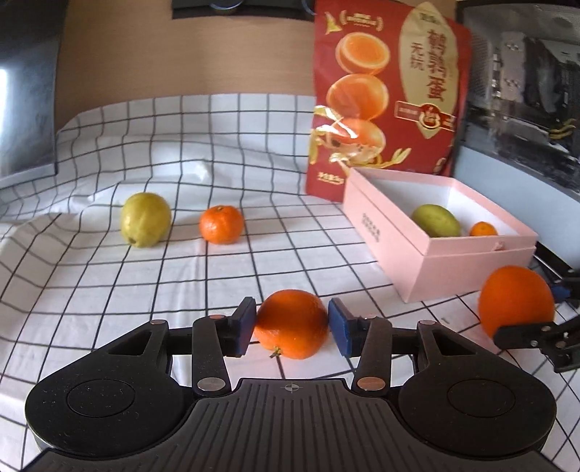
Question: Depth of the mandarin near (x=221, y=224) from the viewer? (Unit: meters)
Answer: Roughly 0.274 m

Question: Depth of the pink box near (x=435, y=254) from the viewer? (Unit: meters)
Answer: Roughly 0.203 m

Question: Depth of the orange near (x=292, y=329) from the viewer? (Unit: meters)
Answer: Roughly 0.126 m

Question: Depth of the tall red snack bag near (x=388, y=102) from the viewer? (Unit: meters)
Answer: Roughly 0.339 m

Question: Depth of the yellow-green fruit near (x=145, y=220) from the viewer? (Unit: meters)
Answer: Roughly 0.253 m

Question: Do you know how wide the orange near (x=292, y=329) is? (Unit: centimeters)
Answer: Roughly 3.7 cm

